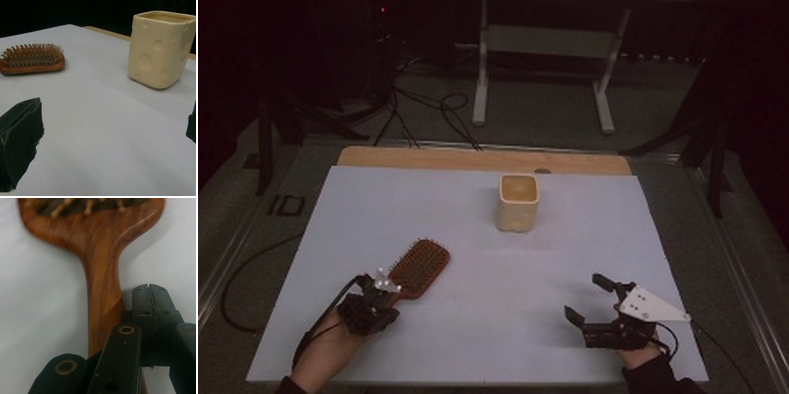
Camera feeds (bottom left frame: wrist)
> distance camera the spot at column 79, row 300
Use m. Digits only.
0.115
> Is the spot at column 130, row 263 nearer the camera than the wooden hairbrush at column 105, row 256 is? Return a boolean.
False
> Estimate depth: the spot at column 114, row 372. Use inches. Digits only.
2.0
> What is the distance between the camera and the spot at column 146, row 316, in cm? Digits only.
7.3
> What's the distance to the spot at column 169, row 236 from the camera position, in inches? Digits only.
4.4
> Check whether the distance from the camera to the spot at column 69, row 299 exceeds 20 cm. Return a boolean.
False
